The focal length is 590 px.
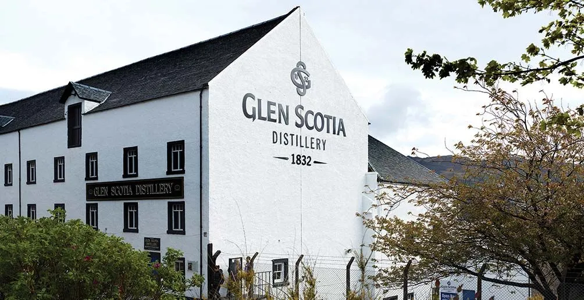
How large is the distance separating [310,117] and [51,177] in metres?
14.1

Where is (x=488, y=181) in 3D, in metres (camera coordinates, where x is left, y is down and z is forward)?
(-5.14, 0.83, 15.46)

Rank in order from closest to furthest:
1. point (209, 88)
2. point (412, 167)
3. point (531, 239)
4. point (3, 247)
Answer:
point (3, 247) < point (531, 239) < point (209, 88) < point (412, 167)

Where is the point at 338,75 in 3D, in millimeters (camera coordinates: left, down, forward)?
(-2329, -3735, 29828)

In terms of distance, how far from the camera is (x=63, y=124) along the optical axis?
30.5 metres

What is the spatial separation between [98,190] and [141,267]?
54.9 ft

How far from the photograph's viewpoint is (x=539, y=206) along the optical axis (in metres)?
14.5

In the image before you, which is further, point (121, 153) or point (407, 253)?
point (121, 153)

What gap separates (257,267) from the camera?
2344 cm

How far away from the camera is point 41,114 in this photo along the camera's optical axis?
34.5 meters

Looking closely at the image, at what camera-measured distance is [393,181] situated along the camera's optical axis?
3164 cm

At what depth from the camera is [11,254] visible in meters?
12.0

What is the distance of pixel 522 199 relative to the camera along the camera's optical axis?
48.4ft

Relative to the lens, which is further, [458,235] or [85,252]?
[458,235]

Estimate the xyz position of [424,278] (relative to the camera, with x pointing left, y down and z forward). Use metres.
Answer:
(-3.70, 3.60, 16.56)

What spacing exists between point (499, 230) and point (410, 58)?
25.1 feet

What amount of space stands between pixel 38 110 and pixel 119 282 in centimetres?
2735

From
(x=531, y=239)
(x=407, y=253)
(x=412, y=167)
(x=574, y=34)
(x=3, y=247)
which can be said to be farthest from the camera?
(x=412, y=167)

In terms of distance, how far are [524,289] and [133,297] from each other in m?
18.8

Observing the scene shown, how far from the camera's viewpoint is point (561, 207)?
13797 mm

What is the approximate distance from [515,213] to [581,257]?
6.14 feet

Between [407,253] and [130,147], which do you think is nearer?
[407,253]

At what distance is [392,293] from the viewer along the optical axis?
29.8 m
